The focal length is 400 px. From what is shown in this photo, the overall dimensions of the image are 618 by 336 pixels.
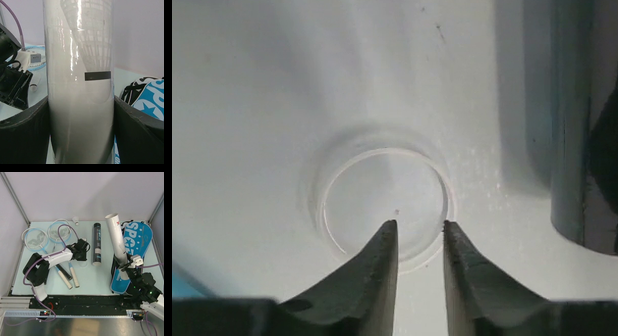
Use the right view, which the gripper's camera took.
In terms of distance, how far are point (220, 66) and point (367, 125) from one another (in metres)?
0.06

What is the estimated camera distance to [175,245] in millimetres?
185

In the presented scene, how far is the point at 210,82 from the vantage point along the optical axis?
0.552 feet

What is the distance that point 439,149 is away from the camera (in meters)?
0.19

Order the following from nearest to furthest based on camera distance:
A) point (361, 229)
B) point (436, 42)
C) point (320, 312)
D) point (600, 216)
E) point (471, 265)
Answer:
point (320, 312) → point (471, 265) → point (600, 216) → point (436, 42) → point (361, 229)

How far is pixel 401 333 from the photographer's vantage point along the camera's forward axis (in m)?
0.22

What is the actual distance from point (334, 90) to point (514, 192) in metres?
0.10

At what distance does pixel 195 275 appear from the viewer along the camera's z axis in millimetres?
189

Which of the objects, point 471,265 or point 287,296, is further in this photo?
point 287,296

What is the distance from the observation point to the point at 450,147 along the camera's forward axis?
189mm

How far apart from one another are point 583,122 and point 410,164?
78 millimetres

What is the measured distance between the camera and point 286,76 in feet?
0.56

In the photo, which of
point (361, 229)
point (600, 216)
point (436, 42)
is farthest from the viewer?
point (361, 229)

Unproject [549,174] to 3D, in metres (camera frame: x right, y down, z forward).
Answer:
(0.079, 0.004, 0.199)

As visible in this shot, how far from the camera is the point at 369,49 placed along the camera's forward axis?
0.17m

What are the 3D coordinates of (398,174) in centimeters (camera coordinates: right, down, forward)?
(0.2, 0.4, 19.0)

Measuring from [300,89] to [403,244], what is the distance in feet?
0.29

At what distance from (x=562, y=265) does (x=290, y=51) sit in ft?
0.59

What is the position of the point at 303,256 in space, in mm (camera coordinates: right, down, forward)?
(-44, 43, 195)

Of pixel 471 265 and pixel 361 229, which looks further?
pixel 361 229

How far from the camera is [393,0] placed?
0.17m

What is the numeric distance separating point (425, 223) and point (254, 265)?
84 mm
